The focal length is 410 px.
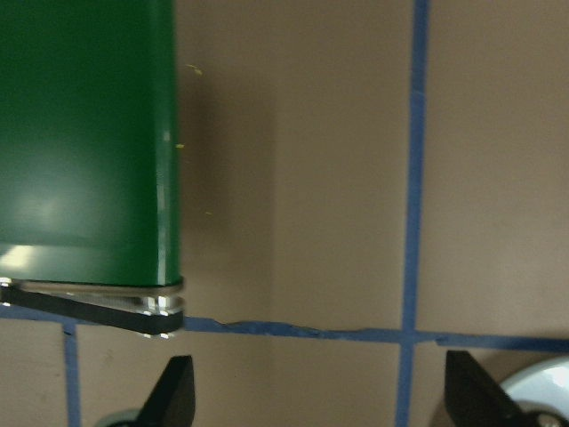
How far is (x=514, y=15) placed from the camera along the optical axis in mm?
255

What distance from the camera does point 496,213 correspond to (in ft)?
0.894

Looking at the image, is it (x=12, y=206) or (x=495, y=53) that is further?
(x=495, y=53)

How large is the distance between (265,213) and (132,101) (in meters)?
0.110

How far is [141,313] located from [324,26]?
0.204m

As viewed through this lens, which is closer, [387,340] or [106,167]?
[106,167]

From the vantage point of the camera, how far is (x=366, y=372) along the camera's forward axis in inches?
11.48

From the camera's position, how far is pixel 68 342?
0.979 feet

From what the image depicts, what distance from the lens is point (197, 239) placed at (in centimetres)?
28.2

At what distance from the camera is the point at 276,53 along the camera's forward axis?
0.264 m

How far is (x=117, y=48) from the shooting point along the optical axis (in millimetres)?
203

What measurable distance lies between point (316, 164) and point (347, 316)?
10.8 cm

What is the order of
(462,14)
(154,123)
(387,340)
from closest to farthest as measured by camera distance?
(154,123), (462,14), (387,340)

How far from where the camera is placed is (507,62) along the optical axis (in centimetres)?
25.9

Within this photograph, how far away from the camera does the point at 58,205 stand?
21.6 cm

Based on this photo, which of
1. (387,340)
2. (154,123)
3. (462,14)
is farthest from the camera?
(387,340)

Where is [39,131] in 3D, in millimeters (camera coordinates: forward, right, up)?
(209, -127, 42)

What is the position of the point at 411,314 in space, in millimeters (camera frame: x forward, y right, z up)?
(285, 85, -70)

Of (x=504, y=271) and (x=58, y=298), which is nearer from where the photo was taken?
(x=58, y=298)

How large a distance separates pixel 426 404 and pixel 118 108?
278mm

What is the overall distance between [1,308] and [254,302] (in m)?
0.185

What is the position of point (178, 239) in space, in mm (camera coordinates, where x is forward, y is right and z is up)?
(223, -59, -15)

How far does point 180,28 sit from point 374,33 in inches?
4.89
